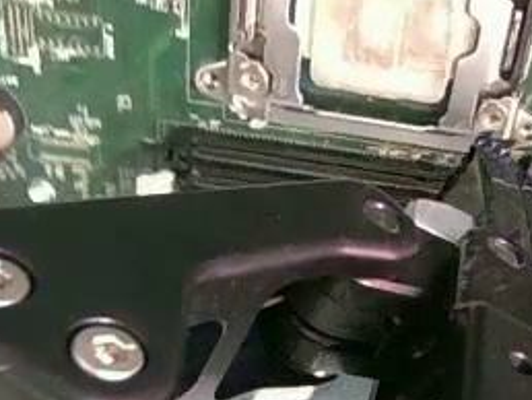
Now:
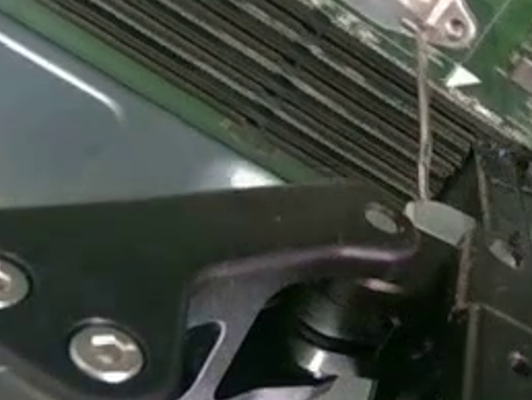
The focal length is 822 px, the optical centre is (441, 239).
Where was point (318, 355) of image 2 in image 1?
moved
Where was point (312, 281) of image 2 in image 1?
on the gripper
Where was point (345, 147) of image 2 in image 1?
hidden
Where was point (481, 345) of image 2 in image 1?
on the gripper
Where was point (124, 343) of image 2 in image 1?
on the gripper
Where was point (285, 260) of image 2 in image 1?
on the gripper
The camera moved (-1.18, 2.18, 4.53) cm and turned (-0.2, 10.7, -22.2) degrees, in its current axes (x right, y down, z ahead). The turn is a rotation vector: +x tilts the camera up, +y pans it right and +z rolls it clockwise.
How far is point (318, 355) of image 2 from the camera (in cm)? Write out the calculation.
In image 1: it moved, so can't triangulate
Estimated depth ≈ 10.7 cm
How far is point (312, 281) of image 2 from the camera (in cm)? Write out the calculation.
In image 1: it moves with the camera, so can't triangulate
Estimated depth ≈ 10.4 cm
